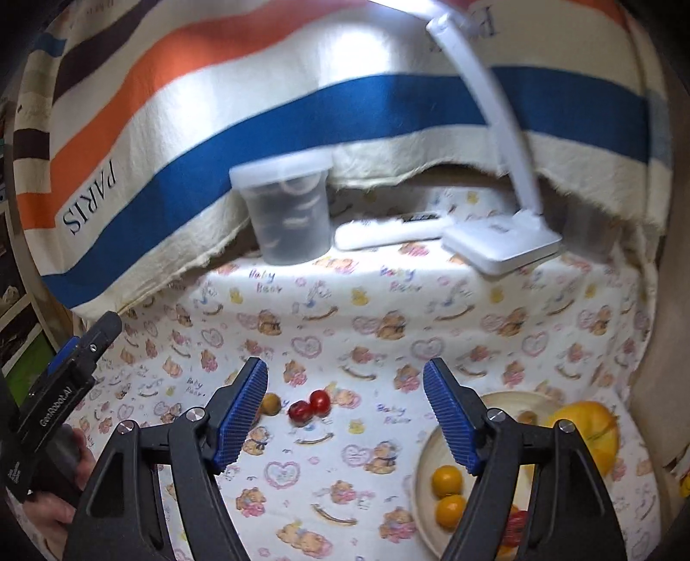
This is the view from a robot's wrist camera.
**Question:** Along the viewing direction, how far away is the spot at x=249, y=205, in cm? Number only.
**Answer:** 24.0

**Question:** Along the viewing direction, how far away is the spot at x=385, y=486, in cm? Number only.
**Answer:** 18.6

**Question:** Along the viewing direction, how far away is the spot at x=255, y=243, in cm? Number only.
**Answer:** 32.9

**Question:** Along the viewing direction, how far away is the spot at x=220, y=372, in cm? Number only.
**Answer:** 32.2

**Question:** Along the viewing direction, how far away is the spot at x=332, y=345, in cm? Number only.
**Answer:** 28.4

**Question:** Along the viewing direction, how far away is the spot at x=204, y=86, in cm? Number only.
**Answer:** 17.5

